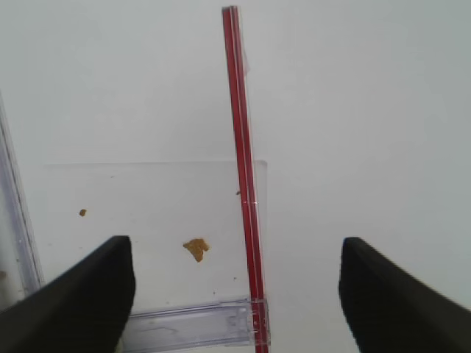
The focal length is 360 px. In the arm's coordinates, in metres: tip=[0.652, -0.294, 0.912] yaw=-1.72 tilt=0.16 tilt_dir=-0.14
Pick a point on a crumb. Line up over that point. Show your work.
Crumb: pixel (196, 245)
Where the gripper would land: (236, 168)
Error right in the image ~ -0.028 m
Error up in the image ~ -0.060 m
Image right, in the arm's axes = (cos(yaw), sin(yaw)) = (cos(-1.72), sin(-1.72)) = (-0.149, -0.989)
Image up, in the arm's axes = (-sin(yaw), cos(yaw)) = (0.989, -0.149)
Move = error right * image right + error up * image up = -0.028 * (-0.149, -0.989) + (-0.060) * (0.989, -0.149) = (-0.055, 0.037) m
New position = tip + move = (0.652, -0.294) + (-0.055, 0.037) = (0.597, -0.257) m
Length of the move = sqrt((-0.055)**2 + 0.037**2) = 0.066 m
Lined up before the move (within 0.02 m)? 0.066 >= 0.02, so no
